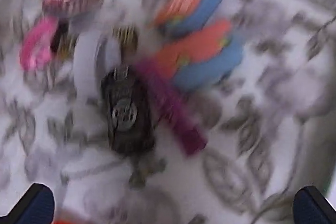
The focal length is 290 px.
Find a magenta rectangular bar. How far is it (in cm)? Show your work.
Position in the image: (172, 105)
Edge pixels: (139, 60), (200, 150)
Size in pixels = √((200 − 139)² + (150 − 60)²) = 109 px
Real size ≈ 8.1 cm
Distance = focal length × real size ÷ size in pixels = 290 × 8.1 ÷ 109 = 21.6 cm
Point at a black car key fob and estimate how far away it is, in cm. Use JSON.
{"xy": [128, 111], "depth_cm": 20.1}
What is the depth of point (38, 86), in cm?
26.8
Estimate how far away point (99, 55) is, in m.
0.22
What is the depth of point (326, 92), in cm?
20.2
